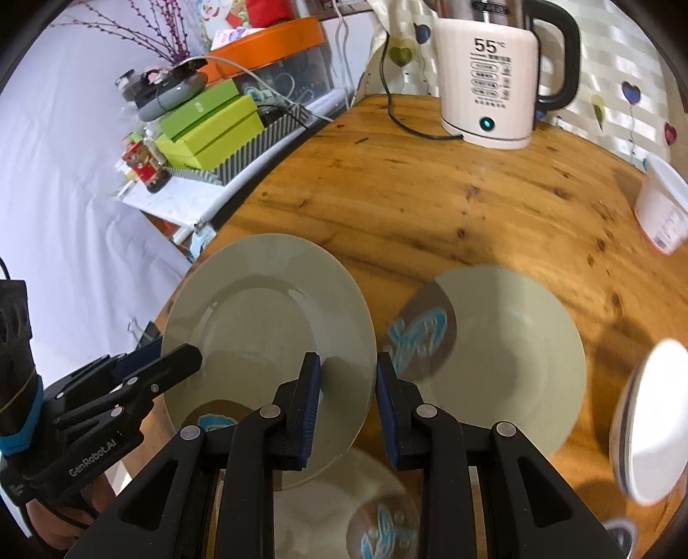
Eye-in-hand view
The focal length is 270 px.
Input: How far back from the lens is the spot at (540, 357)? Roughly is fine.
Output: 6 inches
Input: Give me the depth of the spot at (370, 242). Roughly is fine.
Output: 9 inches
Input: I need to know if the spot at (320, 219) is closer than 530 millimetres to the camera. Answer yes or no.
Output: yes
